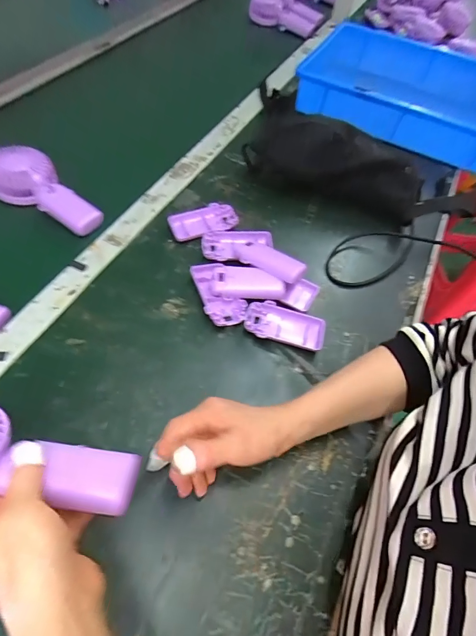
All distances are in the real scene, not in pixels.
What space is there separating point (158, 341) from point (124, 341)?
0.039 meters

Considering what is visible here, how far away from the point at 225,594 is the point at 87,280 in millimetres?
369

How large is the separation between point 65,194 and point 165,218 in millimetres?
153

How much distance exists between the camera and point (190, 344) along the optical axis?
423 mm

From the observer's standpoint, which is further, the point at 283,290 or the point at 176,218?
the point at 176,218

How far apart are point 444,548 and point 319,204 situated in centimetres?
47.9

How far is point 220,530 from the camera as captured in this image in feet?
1.069

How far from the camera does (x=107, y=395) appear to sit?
379mm

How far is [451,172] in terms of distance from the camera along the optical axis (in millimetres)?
668

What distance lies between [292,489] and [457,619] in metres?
0.176

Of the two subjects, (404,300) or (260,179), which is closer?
(404,300)

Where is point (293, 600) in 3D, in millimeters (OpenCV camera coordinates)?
(47, 241, 304)

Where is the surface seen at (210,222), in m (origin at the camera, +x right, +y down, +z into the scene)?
(-0.041, -0.142, 0.532)

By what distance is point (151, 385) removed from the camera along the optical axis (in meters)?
0.387

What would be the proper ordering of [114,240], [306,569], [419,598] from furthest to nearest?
[114,240] > [306,569] > [419,598]

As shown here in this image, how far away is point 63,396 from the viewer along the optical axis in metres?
0.376

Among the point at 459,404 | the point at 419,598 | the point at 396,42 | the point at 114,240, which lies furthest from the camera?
the point at 396,42

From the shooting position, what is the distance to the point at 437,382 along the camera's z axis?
1.142ft

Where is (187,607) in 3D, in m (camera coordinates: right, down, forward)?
(-0.042, 0.239, 0.294)

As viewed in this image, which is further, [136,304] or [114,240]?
[114,240]

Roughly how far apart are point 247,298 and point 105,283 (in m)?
0.184

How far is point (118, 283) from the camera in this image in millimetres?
463

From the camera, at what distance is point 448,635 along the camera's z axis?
18.3 centimetres
